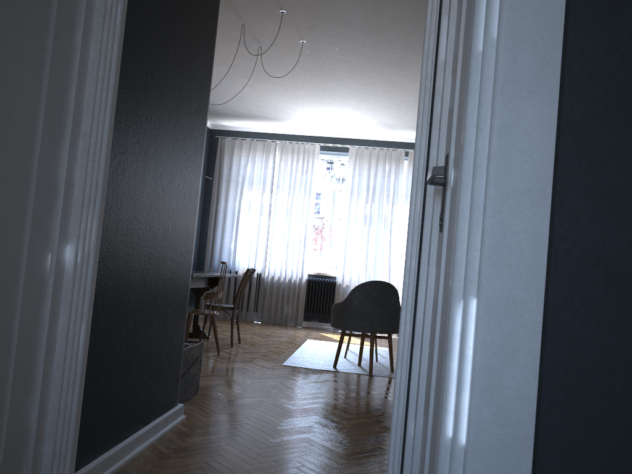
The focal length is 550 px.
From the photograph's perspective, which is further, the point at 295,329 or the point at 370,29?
the point at 295,329

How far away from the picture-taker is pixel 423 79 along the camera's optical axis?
165cm

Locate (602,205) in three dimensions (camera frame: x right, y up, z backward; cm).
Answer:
(35, 5, -67)

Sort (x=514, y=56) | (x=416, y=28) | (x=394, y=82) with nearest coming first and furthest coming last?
(x=514, y=56)
(x=416, y=28)
(x=394, y=82)

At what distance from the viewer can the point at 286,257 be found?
27.0 feet

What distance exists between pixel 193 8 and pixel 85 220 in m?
1.35

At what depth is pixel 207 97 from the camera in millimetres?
2885

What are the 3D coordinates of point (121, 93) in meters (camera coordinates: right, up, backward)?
(-0.69, 0.54, -1.94)

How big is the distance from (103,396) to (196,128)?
4.52 feet

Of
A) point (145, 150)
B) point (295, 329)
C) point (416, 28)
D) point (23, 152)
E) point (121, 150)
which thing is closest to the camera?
point (23, 152)

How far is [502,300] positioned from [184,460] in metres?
1.98

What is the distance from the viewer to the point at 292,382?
4.07m

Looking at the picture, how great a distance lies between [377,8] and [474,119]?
4.15 metres

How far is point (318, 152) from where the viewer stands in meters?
8.32

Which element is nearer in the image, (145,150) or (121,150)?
(121,150)

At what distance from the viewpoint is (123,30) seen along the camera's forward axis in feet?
5.84

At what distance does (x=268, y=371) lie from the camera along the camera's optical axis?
4420 mm

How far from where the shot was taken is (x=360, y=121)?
25.3 ft

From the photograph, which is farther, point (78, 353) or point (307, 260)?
point (307, 260)

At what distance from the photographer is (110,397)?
6.77ft

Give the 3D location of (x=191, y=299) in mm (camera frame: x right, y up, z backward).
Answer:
(-1944, -839, -8514)

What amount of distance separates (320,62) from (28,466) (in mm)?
4869

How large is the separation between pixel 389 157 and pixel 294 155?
1.43m
